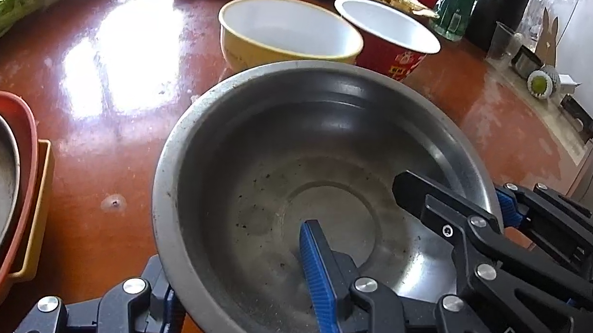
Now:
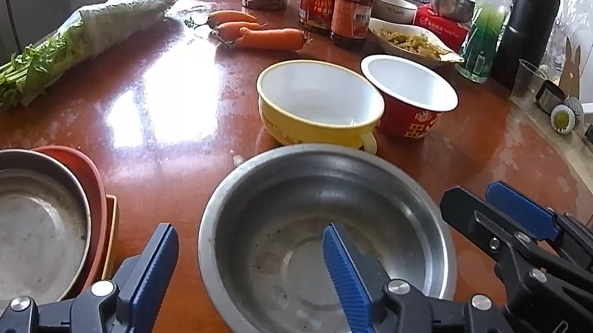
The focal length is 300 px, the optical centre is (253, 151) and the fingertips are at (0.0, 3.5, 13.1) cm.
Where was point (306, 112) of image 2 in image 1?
[275, 42]
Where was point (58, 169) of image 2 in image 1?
out of view
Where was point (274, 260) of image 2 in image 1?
[264, 216]
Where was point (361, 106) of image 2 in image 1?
[337, 43]
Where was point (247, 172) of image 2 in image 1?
[213, 102]
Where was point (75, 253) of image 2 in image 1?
[3, 214]
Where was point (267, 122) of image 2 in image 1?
[230, 57]
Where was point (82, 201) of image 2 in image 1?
[13, 151]
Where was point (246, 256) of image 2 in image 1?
[225, 214]
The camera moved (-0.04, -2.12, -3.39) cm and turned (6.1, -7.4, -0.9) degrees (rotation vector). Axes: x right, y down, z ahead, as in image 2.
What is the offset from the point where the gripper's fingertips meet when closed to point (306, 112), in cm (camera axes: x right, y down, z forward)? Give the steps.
Same point in image 1: (275, 42)
Lens distortion: too large to triangulate
Depth by eye ≈ 29.6 cm
Right of the camera ≈ 5.4 cm
Down from the camera ≈ -4.0 cm
Offset = (right, down, depth) - fingertips = (5.4, -4.0, 29.6) - (0.0, 3.5, 13.1) = (5.4, -7.5, 16.5) cm
Between the fingers? no
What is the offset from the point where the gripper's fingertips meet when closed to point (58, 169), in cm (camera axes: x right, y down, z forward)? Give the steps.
Same point in image 1: out of view, so can't triangulate
Depth by eye ≈ 18.1 cm
Right of the camera ≈ -13.9 cm
Down from the camera ≈ 1.3 cm
Offset = (right, down, depth) - fingertips = (-13.9, 1.3, 18.1) - (0.0, 3.5, 13.1) = (-13.9, -2.2, 5.0) cm
Between the fingers? no
